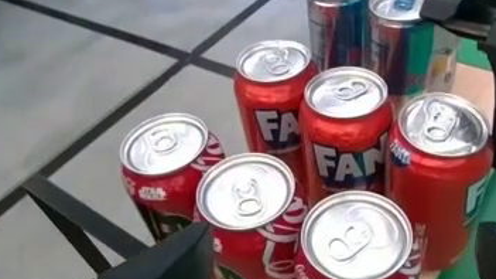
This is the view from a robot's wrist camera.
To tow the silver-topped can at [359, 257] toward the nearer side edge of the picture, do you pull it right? Yes
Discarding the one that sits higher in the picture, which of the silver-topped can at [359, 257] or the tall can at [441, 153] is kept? The silver-topped can
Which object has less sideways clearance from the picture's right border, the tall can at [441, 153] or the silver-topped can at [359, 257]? The tall can
